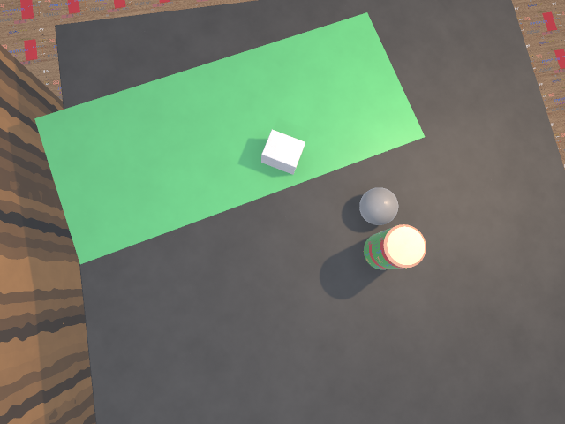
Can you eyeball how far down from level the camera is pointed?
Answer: 79°
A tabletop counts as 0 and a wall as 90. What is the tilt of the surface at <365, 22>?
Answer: 1°
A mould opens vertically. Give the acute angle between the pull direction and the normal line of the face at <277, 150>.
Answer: 0°
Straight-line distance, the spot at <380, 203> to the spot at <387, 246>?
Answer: 96 millimetres
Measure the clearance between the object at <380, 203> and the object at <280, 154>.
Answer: 128 millimetres
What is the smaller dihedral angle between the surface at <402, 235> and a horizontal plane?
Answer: 0°
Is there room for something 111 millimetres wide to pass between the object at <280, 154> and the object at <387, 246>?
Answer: Yep
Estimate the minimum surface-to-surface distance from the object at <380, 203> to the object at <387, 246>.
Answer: 12 millimetres
